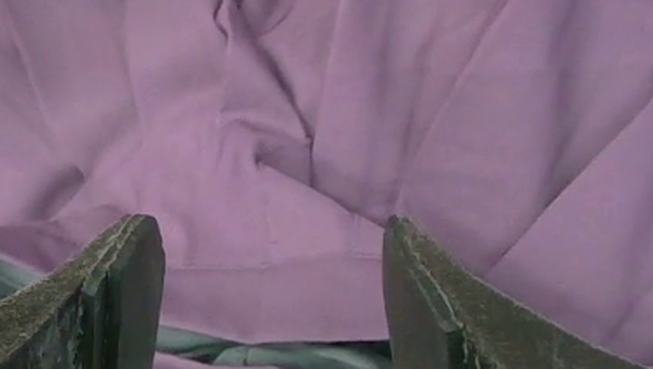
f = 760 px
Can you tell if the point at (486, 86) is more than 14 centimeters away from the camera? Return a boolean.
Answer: true
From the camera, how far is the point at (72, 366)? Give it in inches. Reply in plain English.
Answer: The depth of the point at (72, 366) is 3.5 inches.
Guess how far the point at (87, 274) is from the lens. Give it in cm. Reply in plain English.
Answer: The camera sees the point at (87, 274) at a depth of 10.8 centimeters.
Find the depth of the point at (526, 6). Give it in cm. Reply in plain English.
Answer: Looking through the camera, the point at (526, 6) is about 33.4 centimeters away.
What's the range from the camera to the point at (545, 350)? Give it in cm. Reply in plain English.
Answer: The point at (545, 350) appears at a camera distance of 8.2 centimeters.
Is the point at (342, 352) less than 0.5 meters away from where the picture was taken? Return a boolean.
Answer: true
